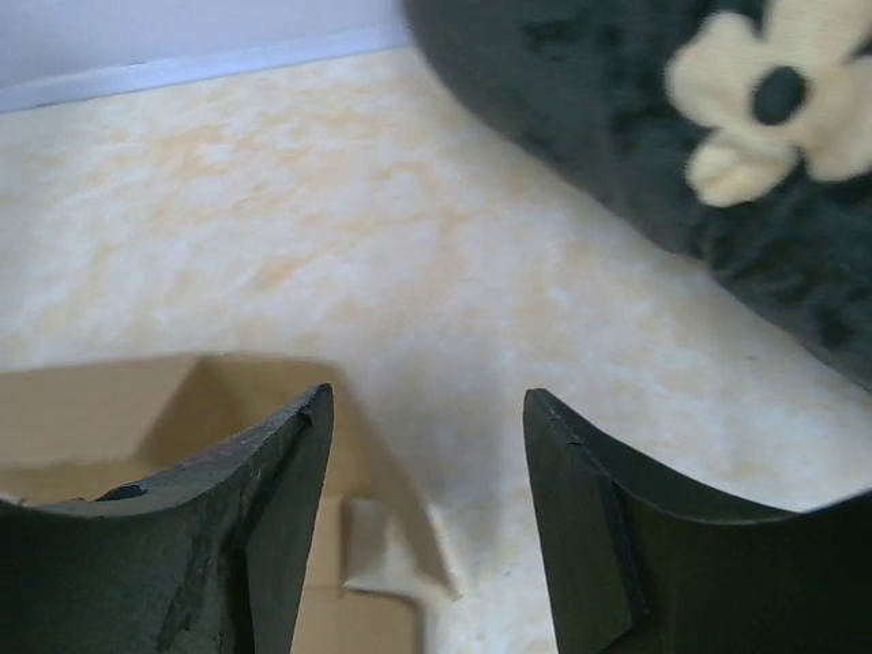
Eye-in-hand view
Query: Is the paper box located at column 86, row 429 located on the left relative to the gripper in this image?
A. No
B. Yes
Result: B
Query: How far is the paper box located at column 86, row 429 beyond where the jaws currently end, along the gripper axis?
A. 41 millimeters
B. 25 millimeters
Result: B
